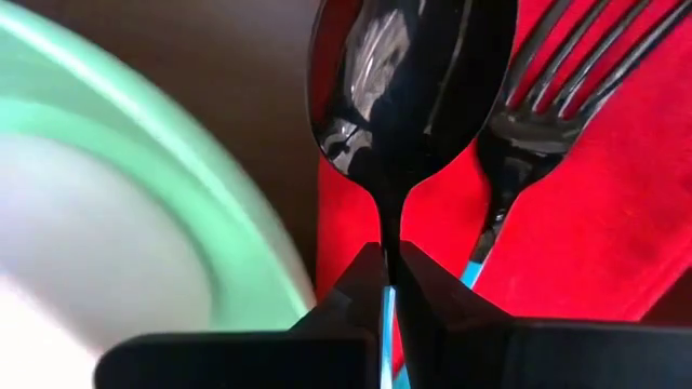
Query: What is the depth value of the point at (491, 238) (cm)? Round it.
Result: 12cm
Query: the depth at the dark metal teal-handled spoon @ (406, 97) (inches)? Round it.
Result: 4in
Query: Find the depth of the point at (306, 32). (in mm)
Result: 107mm
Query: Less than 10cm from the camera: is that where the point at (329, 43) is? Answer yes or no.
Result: yes
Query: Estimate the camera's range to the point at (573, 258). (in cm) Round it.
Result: 11cm
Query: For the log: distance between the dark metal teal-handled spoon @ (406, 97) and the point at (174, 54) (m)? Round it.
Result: 0.09m
